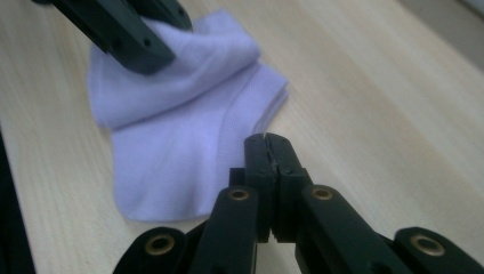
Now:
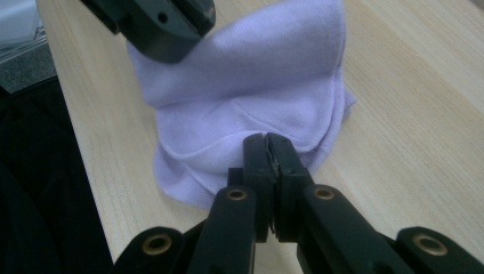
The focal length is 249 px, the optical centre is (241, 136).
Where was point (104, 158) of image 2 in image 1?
[31, 158]
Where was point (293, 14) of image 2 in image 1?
moved
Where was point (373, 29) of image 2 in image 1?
[305, 26]
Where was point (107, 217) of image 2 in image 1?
[30, 217]
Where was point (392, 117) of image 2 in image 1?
[315, 112]
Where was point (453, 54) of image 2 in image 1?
[377, 50]
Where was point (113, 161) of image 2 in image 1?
[40, 161]
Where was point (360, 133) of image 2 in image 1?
[283, 128]
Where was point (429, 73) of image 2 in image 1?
[354, 69]
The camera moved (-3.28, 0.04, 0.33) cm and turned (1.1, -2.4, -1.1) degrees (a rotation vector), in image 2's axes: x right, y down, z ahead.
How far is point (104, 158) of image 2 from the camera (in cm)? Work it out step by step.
In image 1: (31, 158)
Lens distortion: small
Without the rotation = (31, 158) rotated by (-1.1, 2.4, 1.1) degrees = (48, 158)
Shift in x = 48 - 104 = -56 px
Pixels from centre = 48 - 241 = -193 px
Depth = (focal length * move right - pixels from centre * move ahead) / shift = (249 * (-3.28) - (-193) * 0.33) / (-56) = (-816.72 - (-63.69)) / (-56) = -753.03 / (-56) = 13.4 cm
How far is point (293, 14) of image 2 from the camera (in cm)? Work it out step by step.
In image 1: it moved, so can't triangulate
Depth by eye ≈ 9.2 cm
